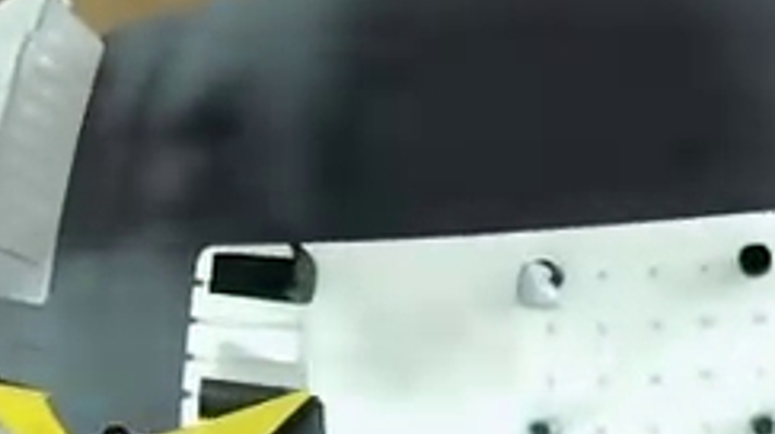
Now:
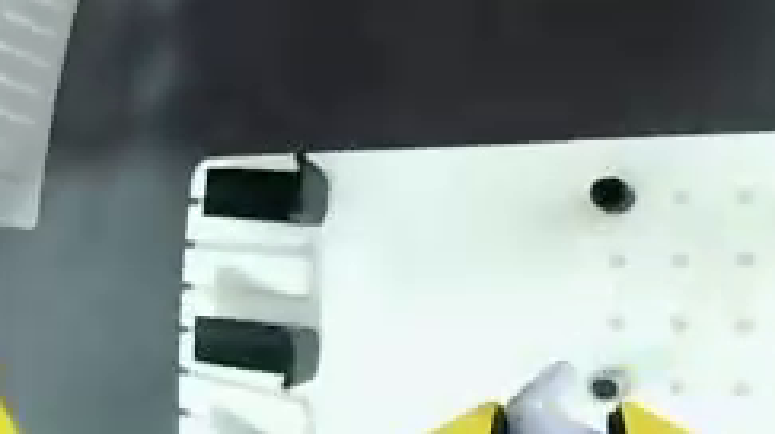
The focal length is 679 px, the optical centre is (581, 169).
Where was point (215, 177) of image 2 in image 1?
[219, 261]
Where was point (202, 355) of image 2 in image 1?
[207, 413]
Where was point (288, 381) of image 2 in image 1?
hidden
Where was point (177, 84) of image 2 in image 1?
[180, 184]
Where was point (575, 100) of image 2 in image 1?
[519, 201]
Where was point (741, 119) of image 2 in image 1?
[652, 213]
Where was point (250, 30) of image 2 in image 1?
[249, 137]
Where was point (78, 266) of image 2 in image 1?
[88, 337]
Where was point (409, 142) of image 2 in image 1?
[384, 235]
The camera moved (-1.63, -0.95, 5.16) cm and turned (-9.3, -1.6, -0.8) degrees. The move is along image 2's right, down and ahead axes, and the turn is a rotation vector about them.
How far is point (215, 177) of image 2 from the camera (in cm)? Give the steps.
Match in image 1: (219, 261)
Lens distortion: too large to triangulate
Estimated depth ≈ 24.2 cm
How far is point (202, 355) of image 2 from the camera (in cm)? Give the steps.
Match in image 1: (207, 413)
Lens distortion: too large to triangulate
Estimated depth ≈ 22.6 cm
